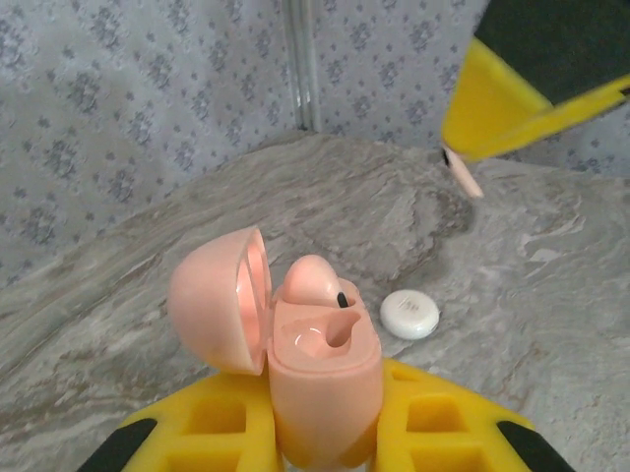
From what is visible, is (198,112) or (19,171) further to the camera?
(198,112)

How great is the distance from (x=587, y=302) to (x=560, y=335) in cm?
5.4

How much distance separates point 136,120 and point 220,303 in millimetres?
565

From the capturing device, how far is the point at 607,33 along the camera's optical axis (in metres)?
0.111

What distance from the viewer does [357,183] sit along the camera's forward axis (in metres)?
0.571

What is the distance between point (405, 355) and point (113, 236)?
1.318 ft

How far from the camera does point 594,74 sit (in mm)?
114

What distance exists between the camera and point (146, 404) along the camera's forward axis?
0.969 feet

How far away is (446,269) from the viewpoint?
39.6 cm

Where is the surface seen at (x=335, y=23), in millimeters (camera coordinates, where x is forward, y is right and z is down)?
(718, 29, -400)

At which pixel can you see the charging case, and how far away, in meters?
(321, 369), 0.060 meters

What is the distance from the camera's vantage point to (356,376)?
6.0 cm

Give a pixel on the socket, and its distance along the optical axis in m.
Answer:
[320, 339], 0.074 m

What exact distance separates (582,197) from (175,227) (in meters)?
0.527

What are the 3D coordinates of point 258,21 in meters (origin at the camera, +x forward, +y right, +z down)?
(0.687, -0.110, -0.387)

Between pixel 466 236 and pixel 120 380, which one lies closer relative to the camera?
pixel 120 380

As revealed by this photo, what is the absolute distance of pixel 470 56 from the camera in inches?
5.14

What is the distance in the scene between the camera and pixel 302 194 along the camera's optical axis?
556mm

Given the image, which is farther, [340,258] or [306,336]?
[340,258]
